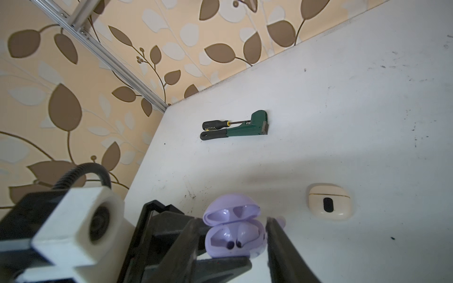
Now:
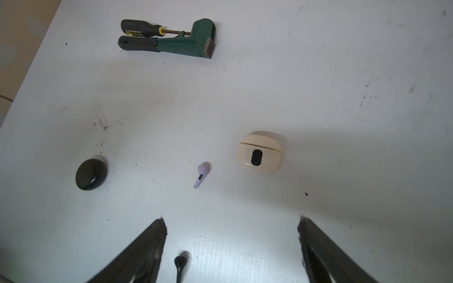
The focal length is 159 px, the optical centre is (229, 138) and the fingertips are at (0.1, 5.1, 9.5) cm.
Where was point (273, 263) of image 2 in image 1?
out of view
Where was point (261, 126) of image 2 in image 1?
[323, 178]
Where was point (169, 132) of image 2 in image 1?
[243, 194]
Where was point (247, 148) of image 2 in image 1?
[317, 198]
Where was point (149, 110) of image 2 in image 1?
[226, 179]
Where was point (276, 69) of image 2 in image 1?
[323, 131]
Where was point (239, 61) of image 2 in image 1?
[290, 131]
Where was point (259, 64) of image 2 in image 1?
[307, 131]
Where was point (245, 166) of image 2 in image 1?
[319, 214]
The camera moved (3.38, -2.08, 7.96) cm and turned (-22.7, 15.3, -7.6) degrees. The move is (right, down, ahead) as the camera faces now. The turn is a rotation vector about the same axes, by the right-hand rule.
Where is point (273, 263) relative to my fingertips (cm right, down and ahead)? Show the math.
Same point in image 1: out of view, so can't triangulate
Depth ≈ 18.2 cm
Right of the camera ≈ 5.0 cm
Down from the camera ≈ 13.5 cm
From the fingertips = (right, down, depth) - fingertips = (5.0, 13.5, 18.2) - (0.1, 5.1, 9.5) = (4.9, 8.4, 8.7) cm
If I closed now, would that point be between the fingertips? no
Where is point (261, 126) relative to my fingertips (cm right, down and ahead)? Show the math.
Same point in image 1: (323, 178)
Lens distortion: small
With the camera's turn undone = (323, 178) rotated by (22.7, -15.3, 7.6) degrees = (269, 121)
Shift in x = 269 - 261 = 8 px, too small to triangulate
Depth ≈ 22.8 cm
Right of the camera = (x - centre x) × depth / focal length = (261 - 229) × 22.8 / 159 = 4.6 cm
Down from the camera = (y - centre y) × depth / focal length = (126 - 138) × 22.8 / 159 = -1.7 cm
From the fingertips = (right, down, depth) - fingertips = (4.6, -1.7, 22.8) - (0.1, 5.1, 9.5) = (4.5, -6.8, 13.3) cm
If I closed now, would that point be between the fingertips? no
